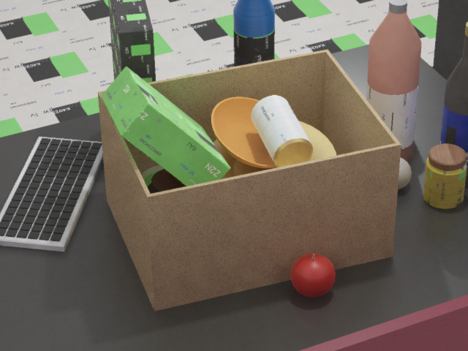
**Question:** Find the distance between the can seen at column 281, row 131 and the camera. Give it in meters. Answer in a sentence.
**Answer:** It's about 2.11 m away.

**Question:** Find the distance between the spot at pixel column 341, row 88 and the camera. Give it in meters. Answer in a sentence.
**Answer:** It's about 2.22 m away.

**Question:** Find the distance between the box seen at column 163, row 131 and the camera. Give it in meters. Answer in a sentence.
**Answer:** It's about 1.98 m away.

